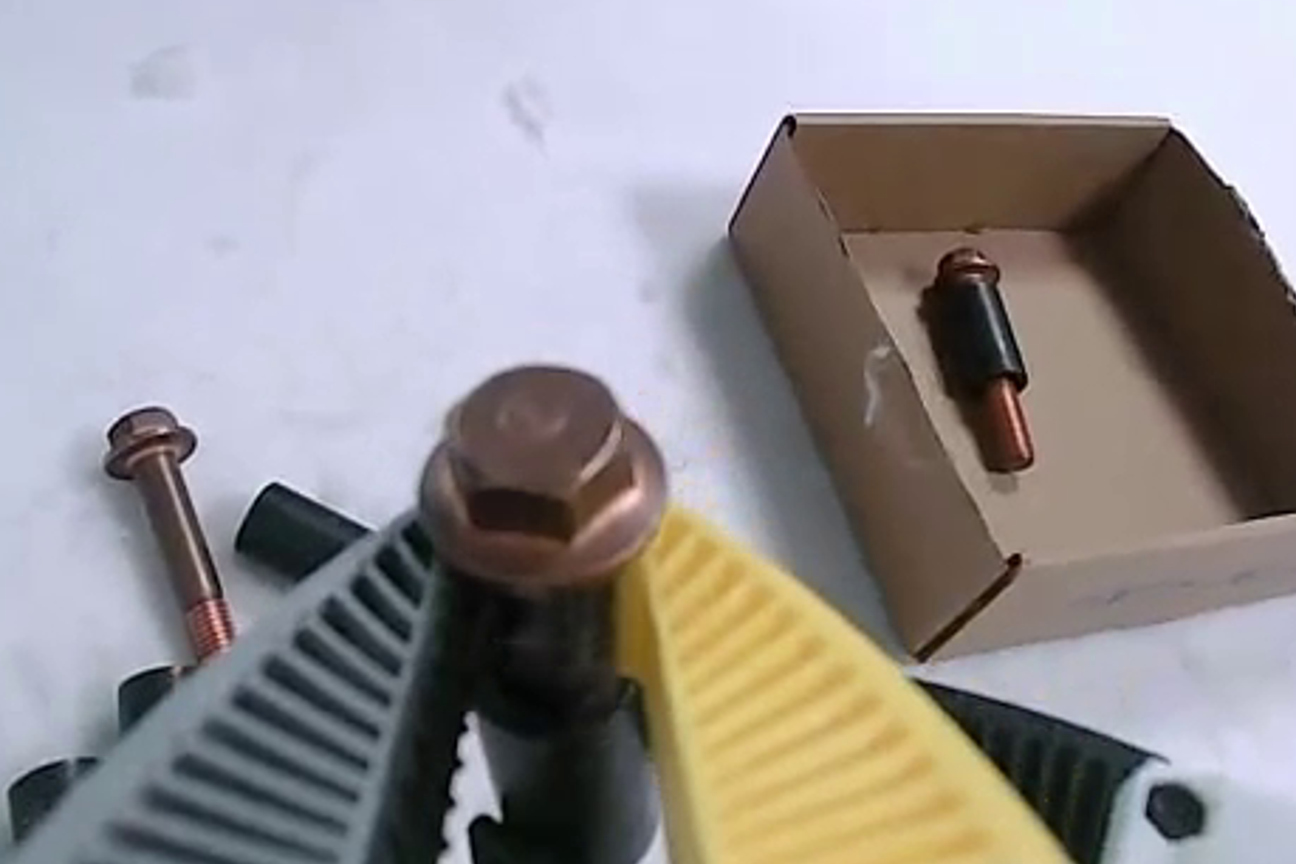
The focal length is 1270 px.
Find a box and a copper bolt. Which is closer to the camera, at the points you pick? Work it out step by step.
Box: at (842, 388), depth ≈ 34.2 cm
Copper bolt: at (540, 472), depth ≈ 10.9 cm
Comparison: 10.9 < 34.2
Closer: copper bolt
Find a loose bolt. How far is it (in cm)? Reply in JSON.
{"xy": [165, 518], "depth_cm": 28.1}
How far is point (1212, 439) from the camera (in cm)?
40.1
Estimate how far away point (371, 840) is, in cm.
8.4
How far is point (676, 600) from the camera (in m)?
0.108
